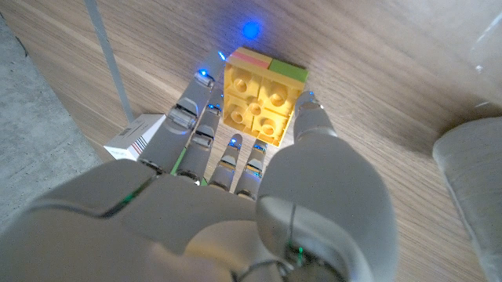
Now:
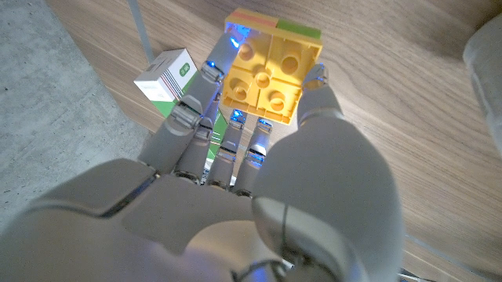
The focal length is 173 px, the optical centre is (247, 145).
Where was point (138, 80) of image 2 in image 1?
[108, 145]
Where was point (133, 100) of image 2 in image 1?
hidden
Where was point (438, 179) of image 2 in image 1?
[431, 261]
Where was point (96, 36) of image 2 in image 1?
[78, 93]
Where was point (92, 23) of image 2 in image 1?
[75, 82]
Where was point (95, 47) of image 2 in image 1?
[76, 102]
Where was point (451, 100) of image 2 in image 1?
[429, 189]
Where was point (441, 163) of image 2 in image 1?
[431, 246]
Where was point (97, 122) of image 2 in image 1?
[68, 172]
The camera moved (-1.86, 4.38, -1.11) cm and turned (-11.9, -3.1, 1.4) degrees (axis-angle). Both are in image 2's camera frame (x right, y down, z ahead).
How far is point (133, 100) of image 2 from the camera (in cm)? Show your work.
Same point in image 1: hidden, so can't triangulate
Depth ~ 51.9 cm
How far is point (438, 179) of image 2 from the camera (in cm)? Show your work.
Same point in image 1: (431, 261)
Lens distortion: small, but non-square pixels can throw off triangulation
Depth ~ 26.6 cm
